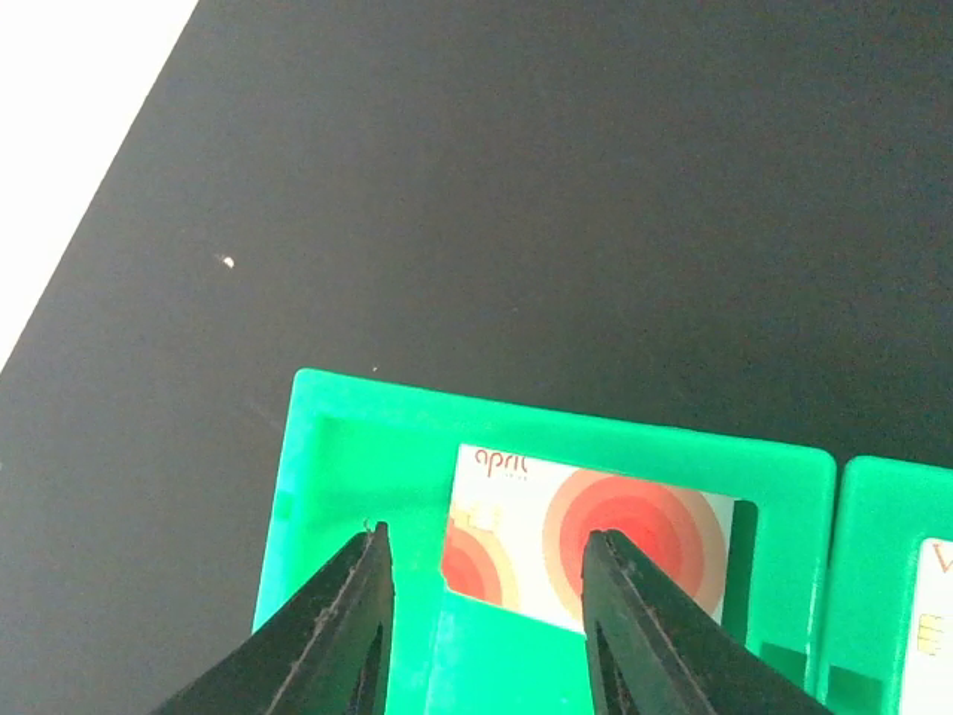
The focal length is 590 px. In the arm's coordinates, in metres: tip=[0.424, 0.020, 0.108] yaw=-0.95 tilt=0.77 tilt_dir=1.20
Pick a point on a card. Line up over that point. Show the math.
Card: pixel (524, 514)
Going straight down, the gripper lands at: (626, 516)
Offset right in the image: about -0.033 m
Offset up in the image: about -0.001 m
Image right, in the arm's axes = (cos(yaw), sin(yaw)) = (cos(-0.95), sin(-0.95)) = (0.582, -0.813)
Image up, in the arm's axes = (-sin(yaw), cos(yaw)) = (0.813, 0.582)
Move = offset right * image right + offset up * image up = -0.033 * (0.582, -0.813) + (-0.001) * (0.813, 0.582) = (-0.020, 0.026) m
New position = tip + move = (0.424, 0.020) + (-0.020, 0.026) = (0.404, 0.046) m
Length of the move = sqrt((-0.020)^2 + 0.026^2) = 0.033 m
Lined up to begin with (within 0.02 m)? 0.033 >= 0.02, so no
